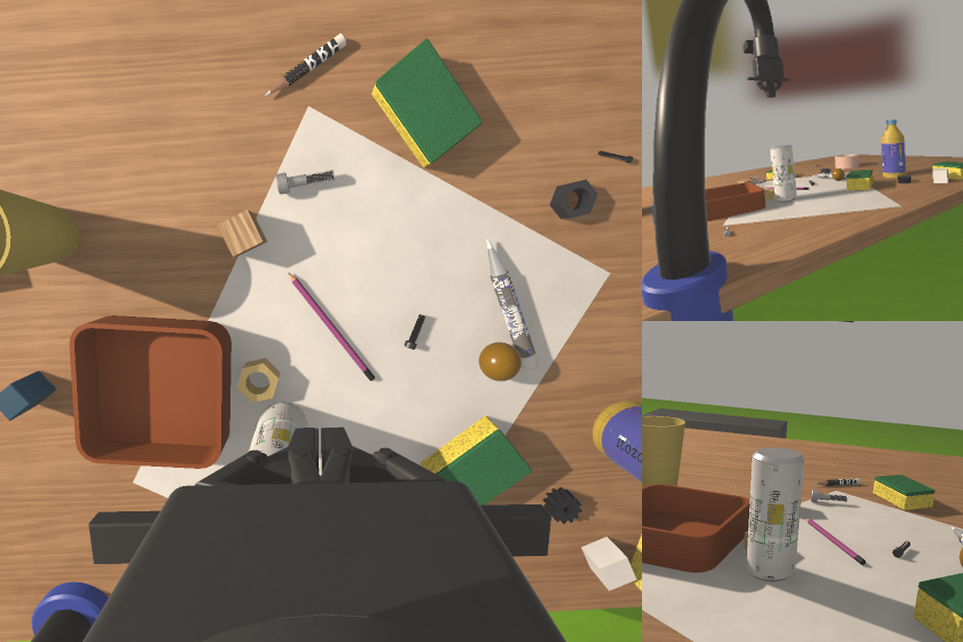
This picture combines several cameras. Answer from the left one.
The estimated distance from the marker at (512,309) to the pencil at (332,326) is 182 mm.
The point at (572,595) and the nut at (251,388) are 466 mm apart.
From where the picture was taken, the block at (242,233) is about 373 mm away.
